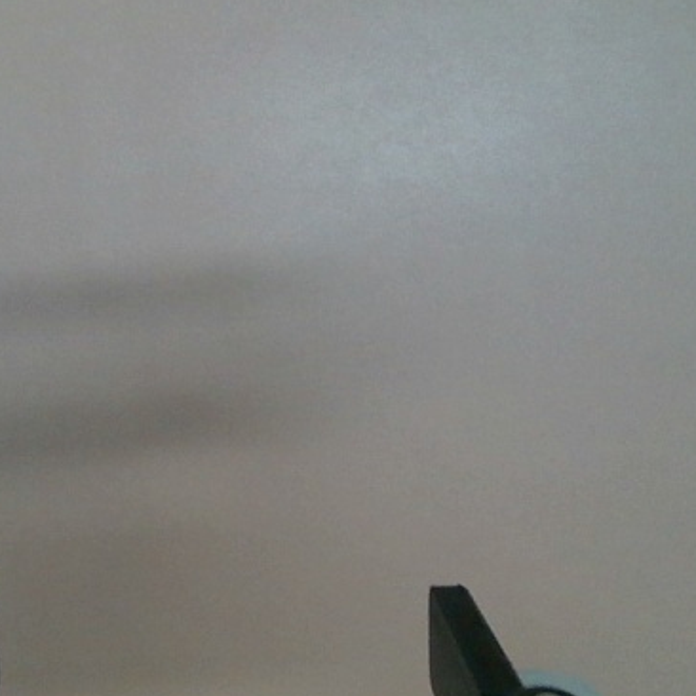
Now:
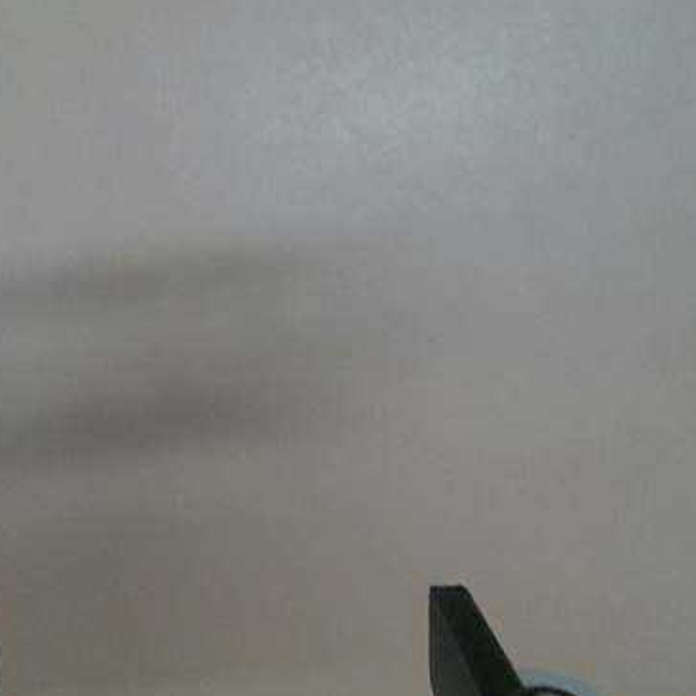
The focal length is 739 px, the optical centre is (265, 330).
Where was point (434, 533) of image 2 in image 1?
[445, 545]
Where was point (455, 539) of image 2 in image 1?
[465, 551]
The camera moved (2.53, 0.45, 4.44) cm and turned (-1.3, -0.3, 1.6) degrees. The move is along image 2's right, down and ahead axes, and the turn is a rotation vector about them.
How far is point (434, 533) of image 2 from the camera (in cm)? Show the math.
Match in image 1: (445, 545)
Lens distortion: small
Without the rotation = (445, 545) rotated by (1.3, 0.3, -1.6) degrees = (454, 522)
Shift in x = 454 - 434 = 20 px
Pixels from centre = 454 - 265 = 189 px
Depth = (focal length * move right - pixels from centre * move ahead) / shift = (739 * 2.53 - 189 * 4.44) / 20 = (1869.67 - 839.16) / 20 = 1030.51 / 20 = 51.5 cm
